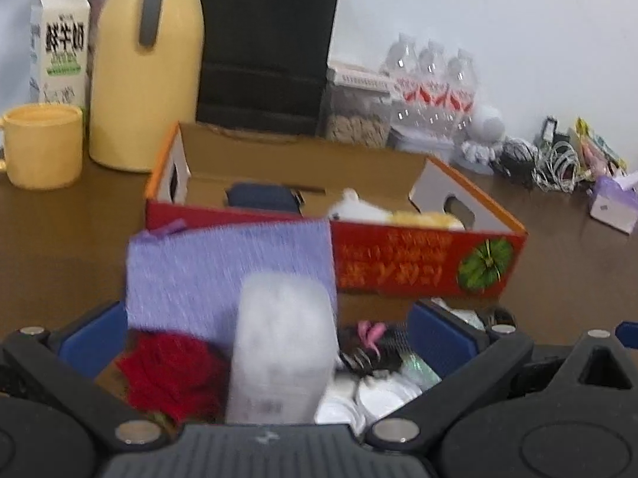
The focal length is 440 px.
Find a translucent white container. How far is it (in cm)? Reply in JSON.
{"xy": [280, 350], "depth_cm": 17.0}
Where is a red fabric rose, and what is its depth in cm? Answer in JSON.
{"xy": [174, 371], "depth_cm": 21.0}
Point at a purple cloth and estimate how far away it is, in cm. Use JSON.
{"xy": [212, 267], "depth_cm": 27.8}
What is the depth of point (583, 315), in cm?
35.7
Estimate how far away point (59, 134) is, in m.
0.43
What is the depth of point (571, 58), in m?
0.79
